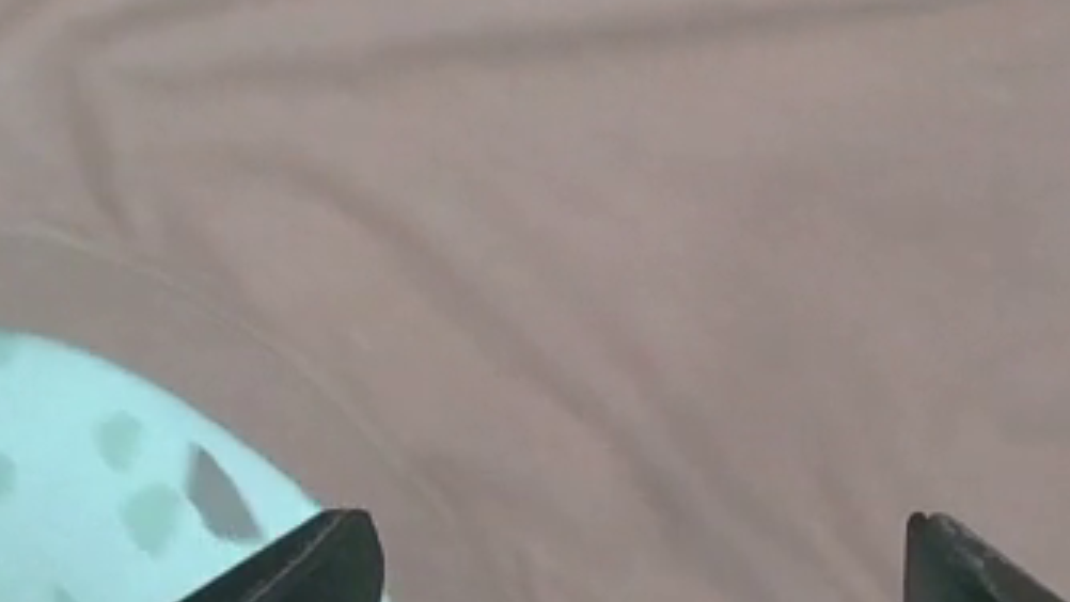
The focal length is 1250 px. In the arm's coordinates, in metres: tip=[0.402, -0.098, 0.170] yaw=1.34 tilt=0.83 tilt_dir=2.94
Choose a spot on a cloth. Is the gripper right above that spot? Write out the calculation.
Cloth: at (696, 65)
Spot straight below the gripper: (679, 422)
Gap right in the picture ≈ 0.003 m
Gap up in the picture ≈ 0.088 m
Picture right, in the arm's axes = (cos(yaw), sin(yaw)) = (cos(1.34), sin(1.34)) = (0.229, 0.973)
Picture up, in the arm's axes = (-sin(yaw), cos(yaw)) = (-0.973, 0.229)
Move = gap right * picture right + gap up * picture up = 0.003 * (0.229, 0.973) + 0.088 * (-0.973, 0.229) = (-0.085, 0.023) m
Target = tip + move = (0.402, -0.098) + (-0.085, 0.023) = (0.317, -0.075) m
Length of the move = sqrt((-0.085)^2 + 0.023^2) = 0.088 m
Lined up (within 0.02 m)? 0.088 >= 0.02, so no
